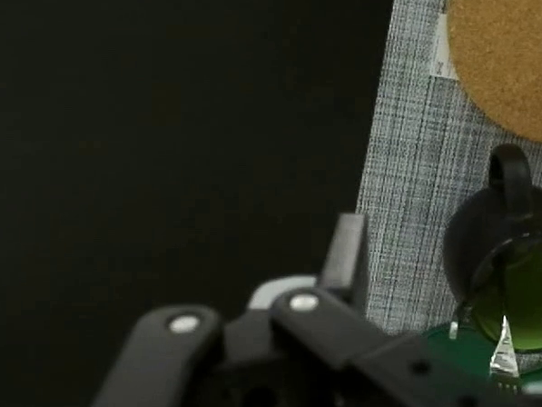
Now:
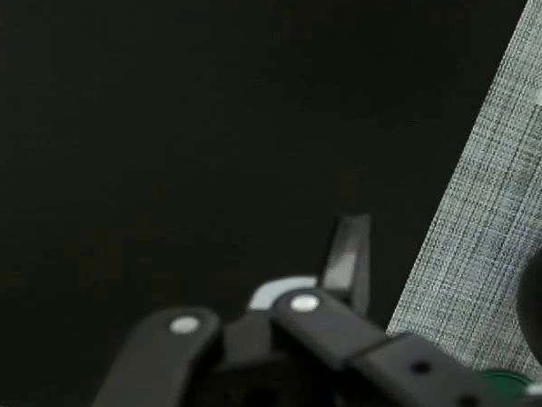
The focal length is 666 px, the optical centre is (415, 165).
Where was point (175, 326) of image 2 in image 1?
on the gripper
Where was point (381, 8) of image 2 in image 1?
[263, 16]
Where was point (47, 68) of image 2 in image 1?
out of view
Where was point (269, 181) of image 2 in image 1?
[201, 189]
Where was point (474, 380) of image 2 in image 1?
on the gripper
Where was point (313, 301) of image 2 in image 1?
on the gripper
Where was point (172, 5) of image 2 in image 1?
[76, 51]
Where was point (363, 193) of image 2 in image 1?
[288, 185]
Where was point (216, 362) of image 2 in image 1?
on the gripper
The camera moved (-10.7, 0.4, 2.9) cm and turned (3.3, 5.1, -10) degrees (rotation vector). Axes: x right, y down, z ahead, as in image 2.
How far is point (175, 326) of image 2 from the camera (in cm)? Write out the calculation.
In image 1: it moves with the camera, so can't triangulate
Depth by eye ≈ 10.5 cm
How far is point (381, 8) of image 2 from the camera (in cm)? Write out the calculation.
In image 1: (263, 16)
Lens distortion: small
Corrected for the turn = (263, 16) rotated by (-3.3, -5.1, 10) degrees = (227, 23)
Parallax in x = 227 - 381 = -154 px
Pixels from centre = 227 - 415 = -188 px
Depth = (focal length × move right - pixels from centre × move ahead) / parallax = (666 × (-10.7) - (-188) × 2.9) / (-154) = (-7126.2 - (-545.2)) / (-154) = -6581 / (-154) = 42.7 cm
